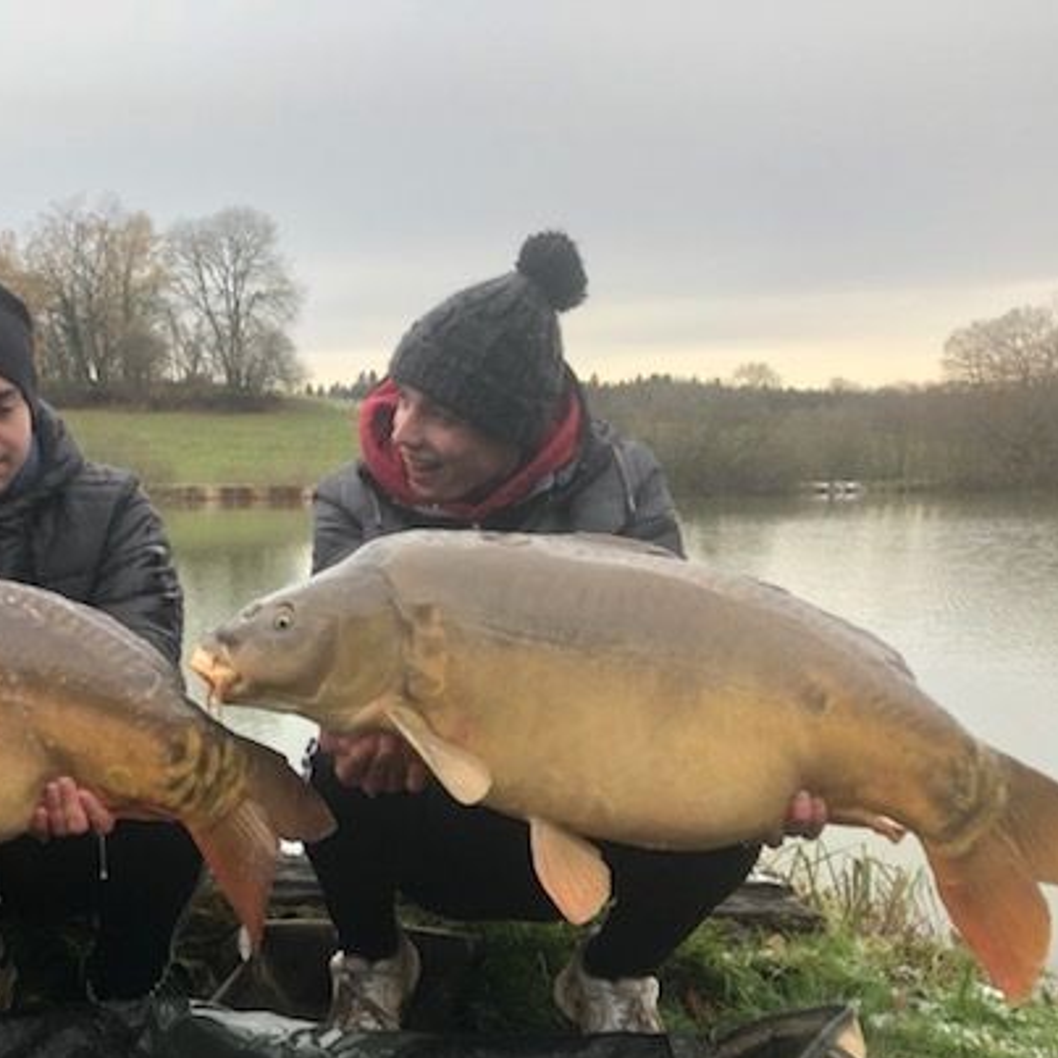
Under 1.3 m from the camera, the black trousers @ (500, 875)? no
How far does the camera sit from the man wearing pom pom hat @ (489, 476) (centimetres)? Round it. 299 cm.
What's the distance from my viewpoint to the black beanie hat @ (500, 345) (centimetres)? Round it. Somewhere near 290 cm.
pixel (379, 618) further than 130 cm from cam yes
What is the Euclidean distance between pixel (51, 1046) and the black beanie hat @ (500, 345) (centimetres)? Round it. Looks like 113 cm.
